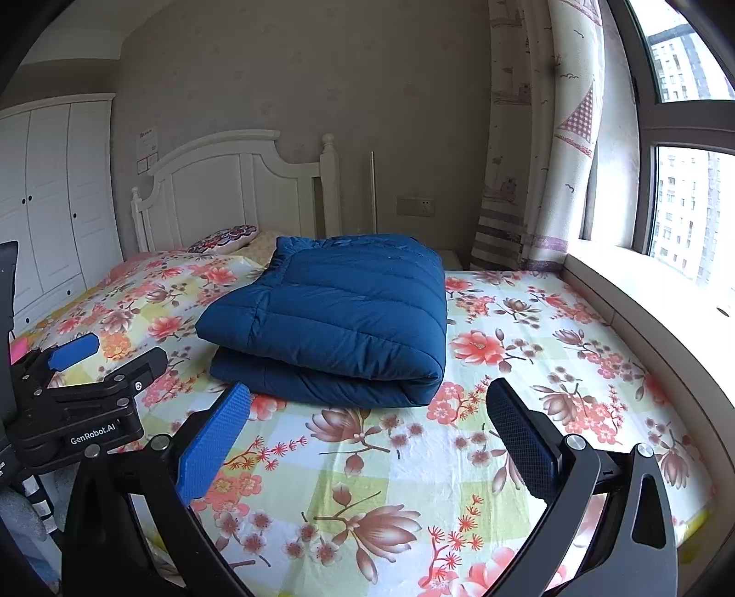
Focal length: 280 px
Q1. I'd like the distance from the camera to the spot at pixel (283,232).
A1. 1.269 meters

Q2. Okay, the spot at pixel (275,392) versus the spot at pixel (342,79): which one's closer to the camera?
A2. the spot at pixel (275,392)

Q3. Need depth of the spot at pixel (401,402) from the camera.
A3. 0.234 meters

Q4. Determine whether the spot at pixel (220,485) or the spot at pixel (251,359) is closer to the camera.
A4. the spot at pixel (220,485)

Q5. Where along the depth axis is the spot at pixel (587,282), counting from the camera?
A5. 0.434 meters

